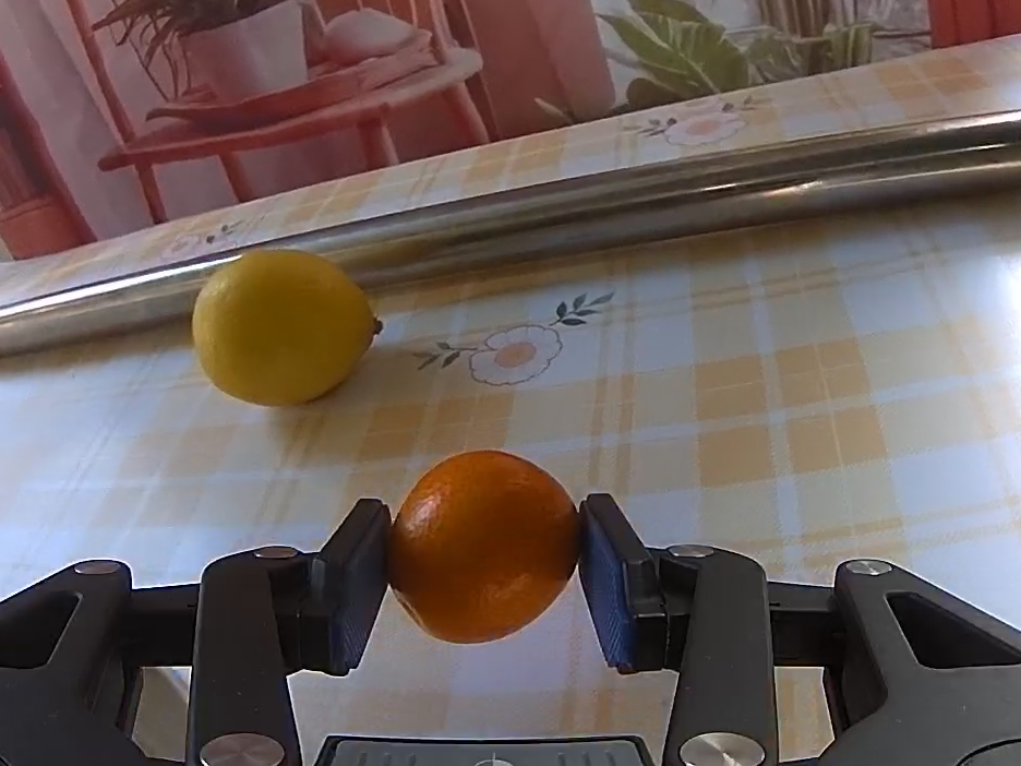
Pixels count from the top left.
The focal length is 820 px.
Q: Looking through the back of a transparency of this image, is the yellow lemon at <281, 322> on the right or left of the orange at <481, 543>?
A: Right.
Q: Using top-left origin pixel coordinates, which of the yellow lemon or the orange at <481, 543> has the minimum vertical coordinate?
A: The yellow lemon.
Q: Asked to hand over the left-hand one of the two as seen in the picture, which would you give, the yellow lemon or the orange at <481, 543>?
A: The yellow lemon.
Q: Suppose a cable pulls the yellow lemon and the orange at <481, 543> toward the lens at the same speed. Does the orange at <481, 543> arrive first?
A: Yes.
